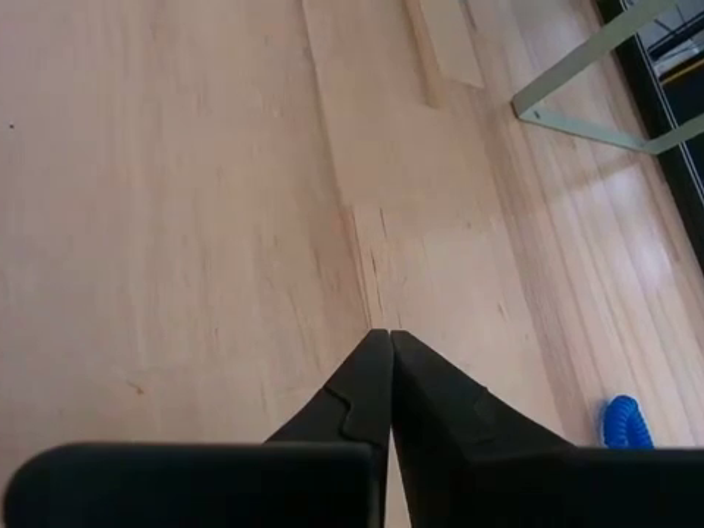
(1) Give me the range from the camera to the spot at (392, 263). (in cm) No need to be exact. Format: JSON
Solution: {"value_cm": 21}
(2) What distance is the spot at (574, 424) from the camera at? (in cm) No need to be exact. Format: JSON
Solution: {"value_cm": 25}
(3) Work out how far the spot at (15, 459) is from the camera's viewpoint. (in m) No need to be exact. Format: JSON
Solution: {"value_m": 0.12}
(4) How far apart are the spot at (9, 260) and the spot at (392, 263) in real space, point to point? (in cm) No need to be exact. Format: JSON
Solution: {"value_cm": 14}
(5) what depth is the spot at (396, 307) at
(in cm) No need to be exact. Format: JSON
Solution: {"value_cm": 21}
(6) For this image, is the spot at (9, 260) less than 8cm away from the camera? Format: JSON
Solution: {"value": false}
